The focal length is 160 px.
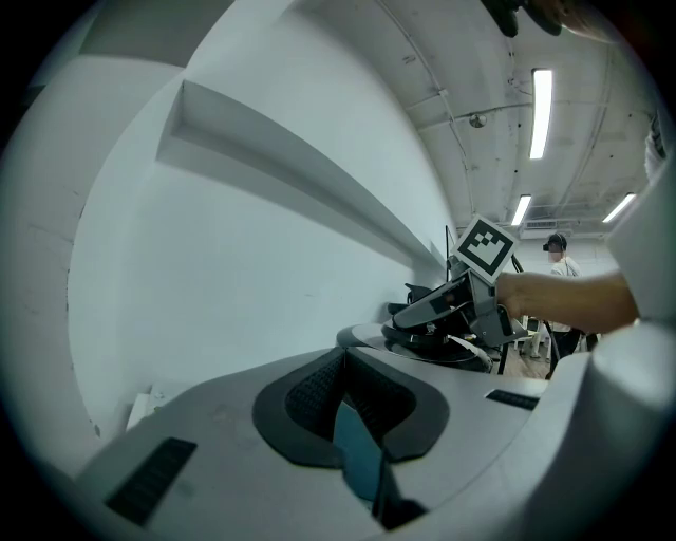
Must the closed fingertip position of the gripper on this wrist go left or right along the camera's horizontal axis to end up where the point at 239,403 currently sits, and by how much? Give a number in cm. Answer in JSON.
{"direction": "left", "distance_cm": 4.5}

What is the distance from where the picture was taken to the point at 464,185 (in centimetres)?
217.1

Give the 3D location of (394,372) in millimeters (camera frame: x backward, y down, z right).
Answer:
(-68, 50, 26)

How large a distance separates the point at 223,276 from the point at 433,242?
157.6 centimetres

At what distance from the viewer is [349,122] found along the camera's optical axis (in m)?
0.525

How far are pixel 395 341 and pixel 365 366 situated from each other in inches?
6.48

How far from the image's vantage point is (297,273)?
54.5cm

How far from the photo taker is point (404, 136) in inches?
40.88

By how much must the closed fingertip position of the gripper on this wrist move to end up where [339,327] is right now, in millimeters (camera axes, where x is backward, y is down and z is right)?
(-573, 200, -12)

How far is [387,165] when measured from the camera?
0.737 meters

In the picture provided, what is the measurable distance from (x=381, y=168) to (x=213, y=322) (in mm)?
901

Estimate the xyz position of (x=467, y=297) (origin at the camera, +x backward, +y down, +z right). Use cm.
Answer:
(-16.8, 3.5, 15.9)

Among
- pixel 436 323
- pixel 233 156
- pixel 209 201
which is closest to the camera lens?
pixel 436 323

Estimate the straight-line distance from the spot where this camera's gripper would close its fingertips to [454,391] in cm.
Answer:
7.4

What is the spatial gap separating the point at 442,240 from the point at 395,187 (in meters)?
1.298

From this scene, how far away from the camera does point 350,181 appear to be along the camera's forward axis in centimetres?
54.6

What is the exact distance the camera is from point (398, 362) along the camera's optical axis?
0.077 meters

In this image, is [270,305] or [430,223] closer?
[270,305]

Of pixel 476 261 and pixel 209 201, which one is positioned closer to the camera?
pixel 476 261

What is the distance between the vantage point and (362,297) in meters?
0.805

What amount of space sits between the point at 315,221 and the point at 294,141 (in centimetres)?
29.0

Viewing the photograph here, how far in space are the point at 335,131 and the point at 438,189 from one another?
212.9cm

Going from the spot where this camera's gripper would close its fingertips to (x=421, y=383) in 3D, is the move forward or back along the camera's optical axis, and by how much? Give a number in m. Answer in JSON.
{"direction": "back", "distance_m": 0.054}

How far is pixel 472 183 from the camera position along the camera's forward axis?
2.240 meters

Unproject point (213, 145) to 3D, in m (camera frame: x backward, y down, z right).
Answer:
(-0.325, -0.369, -0.374)

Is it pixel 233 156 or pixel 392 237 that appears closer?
pixel 233 156

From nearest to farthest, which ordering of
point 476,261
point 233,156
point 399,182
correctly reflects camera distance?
point 476,261 < point 233,156 < point 399,182
